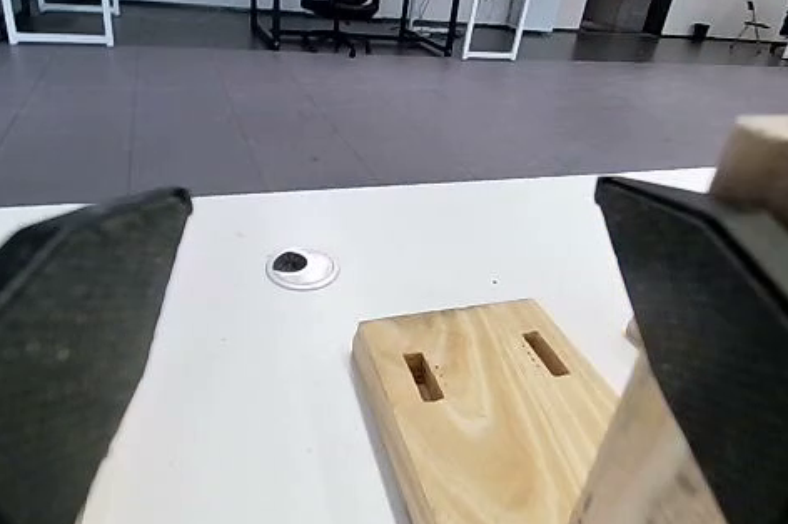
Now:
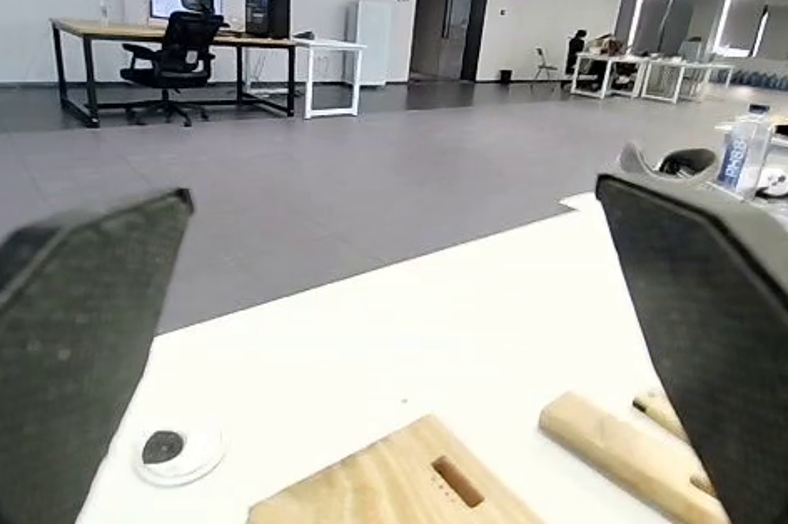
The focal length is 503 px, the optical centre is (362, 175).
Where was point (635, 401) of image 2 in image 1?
hidden
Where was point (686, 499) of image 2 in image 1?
hidden
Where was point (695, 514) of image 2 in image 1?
out of view
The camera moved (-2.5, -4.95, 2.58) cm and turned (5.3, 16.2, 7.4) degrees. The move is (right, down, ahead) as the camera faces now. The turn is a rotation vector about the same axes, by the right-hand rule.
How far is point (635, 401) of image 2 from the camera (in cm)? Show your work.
Same point in image 1: hidden, so can't triangulate
Depth by eye ≈ 42.2 cm
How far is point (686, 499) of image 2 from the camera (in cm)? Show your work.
Same point in image 1: hidden, so can't triangulate
Depth by eye ≈ 29.8 cm
